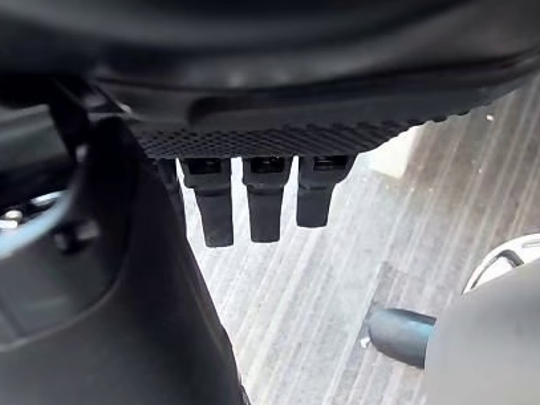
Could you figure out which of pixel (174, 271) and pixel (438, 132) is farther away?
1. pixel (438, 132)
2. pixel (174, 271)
1

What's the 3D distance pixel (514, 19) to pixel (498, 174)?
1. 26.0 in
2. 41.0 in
1

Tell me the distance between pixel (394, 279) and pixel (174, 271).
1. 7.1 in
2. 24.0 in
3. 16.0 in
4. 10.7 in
2

